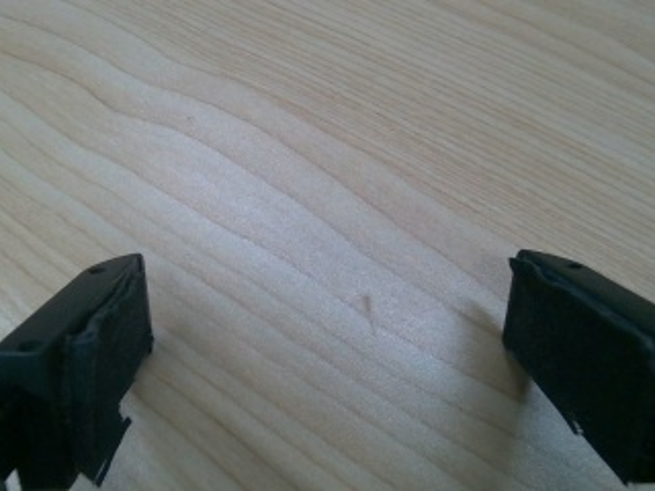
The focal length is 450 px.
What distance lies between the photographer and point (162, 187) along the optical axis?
12.1 centimetres

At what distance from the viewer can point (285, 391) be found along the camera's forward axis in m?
0.10

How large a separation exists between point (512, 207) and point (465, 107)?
3.8 cm

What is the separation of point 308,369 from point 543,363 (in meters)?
0.05

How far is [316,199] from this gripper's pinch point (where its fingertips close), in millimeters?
22

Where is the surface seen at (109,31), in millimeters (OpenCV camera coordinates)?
(-77, -75, 149)

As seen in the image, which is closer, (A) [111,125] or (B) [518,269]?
(B) [518,269]

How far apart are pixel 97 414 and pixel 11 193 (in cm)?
8.7

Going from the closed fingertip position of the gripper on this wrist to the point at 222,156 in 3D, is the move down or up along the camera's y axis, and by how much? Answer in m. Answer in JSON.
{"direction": "up", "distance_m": 0.032}

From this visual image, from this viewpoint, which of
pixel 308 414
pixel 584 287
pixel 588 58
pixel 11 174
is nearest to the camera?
pixel 584 287

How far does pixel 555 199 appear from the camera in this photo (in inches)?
5.11

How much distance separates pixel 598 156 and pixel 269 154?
0.320 ft

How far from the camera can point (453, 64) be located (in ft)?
0.50

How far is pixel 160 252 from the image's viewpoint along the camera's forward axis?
112 millimetres

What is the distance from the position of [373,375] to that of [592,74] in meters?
0.13

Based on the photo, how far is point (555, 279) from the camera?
0.265 ft

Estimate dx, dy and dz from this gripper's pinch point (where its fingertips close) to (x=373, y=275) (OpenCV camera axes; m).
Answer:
(0.012, 0.001, 0.002)

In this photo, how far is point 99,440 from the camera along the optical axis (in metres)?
0.06

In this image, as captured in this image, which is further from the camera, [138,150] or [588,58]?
[588,58]

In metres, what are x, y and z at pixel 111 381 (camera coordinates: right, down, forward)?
(-0.034, 0.021, 0.067)

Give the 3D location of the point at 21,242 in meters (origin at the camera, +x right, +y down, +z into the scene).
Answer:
(-0.080, -0.001, 0.110)

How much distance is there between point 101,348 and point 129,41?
12.6cm

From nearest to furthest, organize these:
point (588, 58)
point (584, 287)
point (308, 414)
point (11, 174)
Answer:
point (584, 287) < point (308, 414) < point (11, 174) < point (588, 58)

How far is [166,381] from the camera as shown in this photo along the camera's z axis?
0.320ft

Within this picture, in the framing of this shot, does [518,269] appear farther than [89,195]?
No

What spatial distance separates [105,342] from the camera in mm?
64

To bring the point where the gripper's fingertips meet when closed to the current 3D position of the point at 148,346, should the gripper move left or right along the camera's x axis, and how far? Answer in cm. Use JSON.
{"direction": "left", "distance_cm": 4.0}
